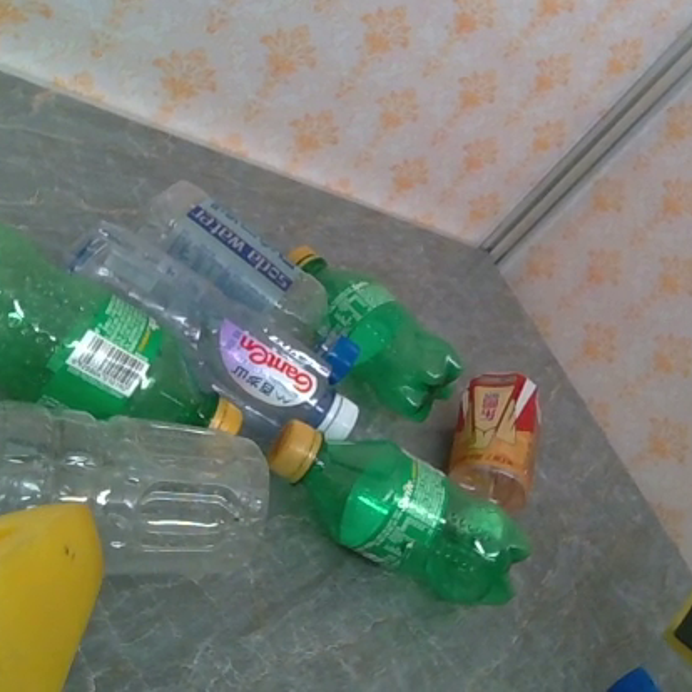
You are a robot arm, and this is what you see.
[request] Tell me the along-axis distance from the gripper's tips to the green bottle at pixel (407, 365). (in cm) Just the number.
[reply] 30.8
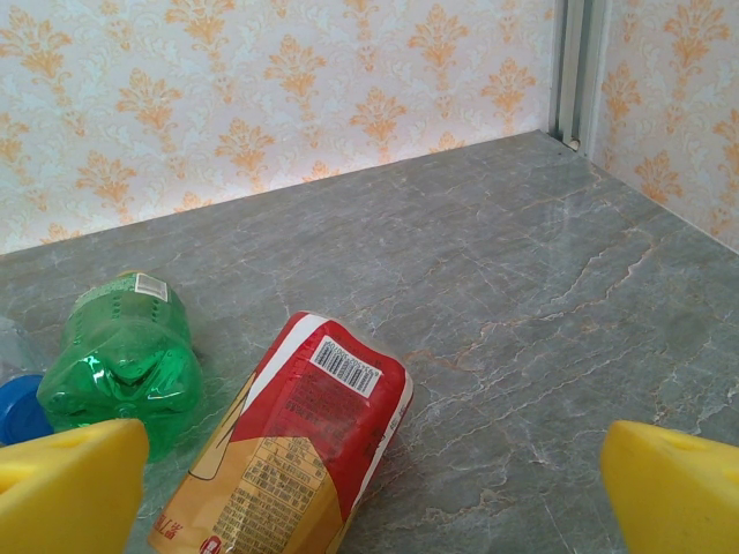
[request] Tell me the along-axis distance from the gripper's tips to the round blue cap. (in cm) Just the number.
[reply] 8.7
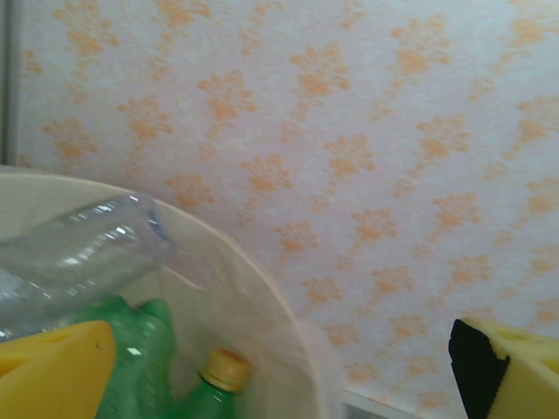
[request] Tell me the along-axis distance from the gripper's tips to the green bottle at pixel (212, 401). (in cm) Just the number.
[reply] 7.8
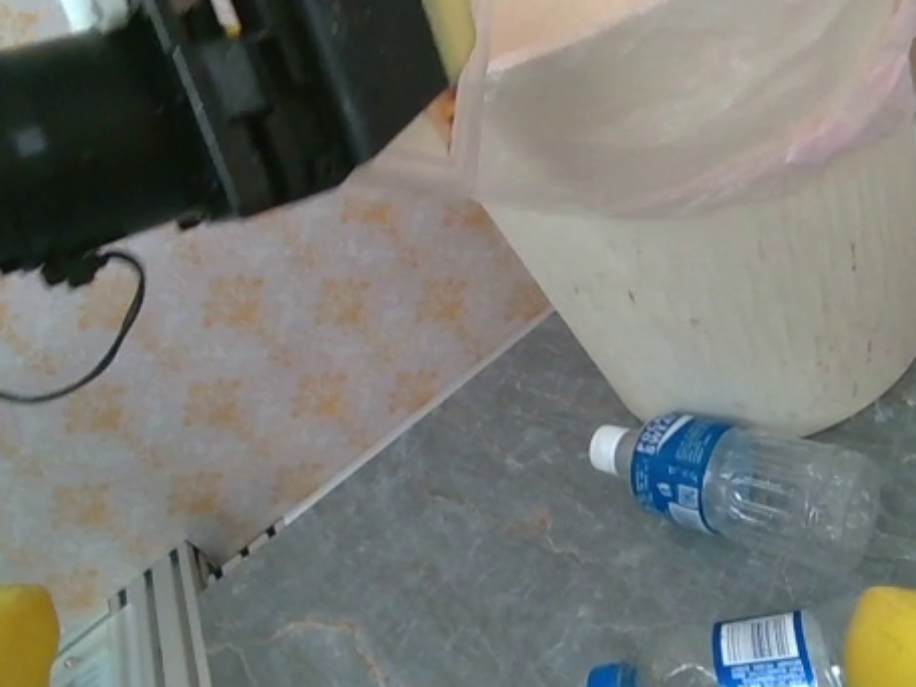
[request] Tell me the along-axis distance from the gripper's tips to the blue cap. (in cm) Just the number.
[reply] 20.5
